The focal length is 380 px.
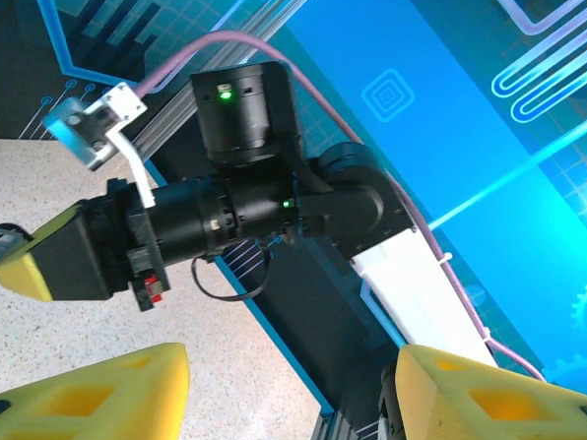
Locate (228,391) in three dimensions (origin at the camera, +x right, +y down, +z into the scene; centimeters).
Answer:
(-10.6, 27.8, 61.6)

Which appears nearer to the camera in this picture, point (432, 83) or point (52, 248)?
point (52, 248)

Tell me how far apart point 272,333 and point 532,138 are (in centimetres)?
61.8

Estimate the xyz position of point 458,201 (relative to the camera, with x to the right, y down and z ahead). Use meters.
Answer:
(0.300, -0.034, 0.701)

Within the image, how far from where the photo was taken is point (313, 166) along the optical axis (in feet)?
0.946

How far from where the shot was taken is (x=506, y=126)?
656 mm

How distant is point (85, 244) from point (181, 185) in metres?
0.072

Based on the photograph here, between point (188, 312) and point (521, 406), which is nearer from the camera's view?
point (521, 406)

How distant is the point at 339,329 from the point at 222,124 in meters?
0.648

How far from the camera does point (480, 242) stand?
0.703m

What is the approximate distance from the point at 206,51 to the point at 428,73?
0.411 m

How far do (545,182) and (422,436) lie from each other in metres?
0.713

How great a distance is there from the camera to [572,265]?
66.6 centimetres

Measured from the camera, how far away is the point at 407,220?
0.872 ft

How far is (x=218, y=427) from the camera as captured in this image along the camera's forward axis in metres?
0.555

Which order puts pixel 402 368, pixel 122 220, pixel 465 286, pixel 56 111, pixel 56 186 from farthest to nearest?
pixel 465 286 → pixel 56 186 → pixel 122 220 → pixel 56 111 → pixel 402 368

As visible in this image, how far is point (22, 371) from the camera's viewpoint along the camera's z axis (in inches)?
15.63

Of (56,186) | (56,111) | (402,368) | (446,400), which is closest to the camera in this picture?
(446,400)

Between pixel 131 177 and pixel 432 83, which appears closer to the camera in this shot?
pixel 432 83

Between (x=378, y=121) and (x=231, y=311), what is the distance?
1.511ft

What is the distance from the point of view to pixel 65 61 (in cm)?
52.1

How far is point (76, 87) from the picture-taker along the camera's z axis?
576mm

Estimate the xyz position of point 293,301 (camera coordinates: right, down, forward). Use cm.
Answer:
(-0.1, 17.7, 82.9)
